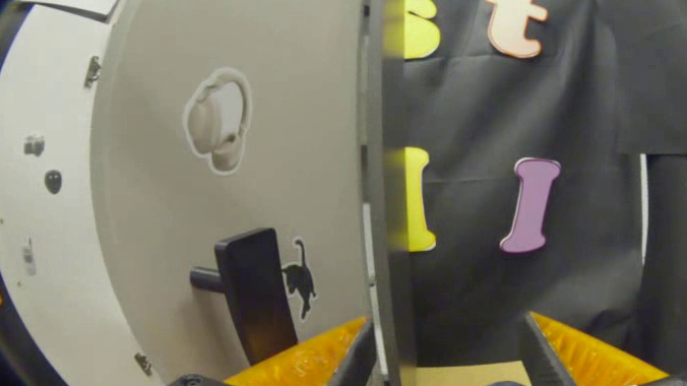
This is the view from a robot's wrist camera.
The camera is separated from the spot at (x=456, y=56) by 78.4 cm.
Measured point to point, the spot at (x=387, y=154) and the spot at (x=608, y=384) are 30.2 cm apart.
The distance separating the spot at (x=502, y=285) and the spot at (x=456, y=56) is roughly 74.3 cm.
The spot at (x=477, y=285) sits 81.7 cm from the camera.
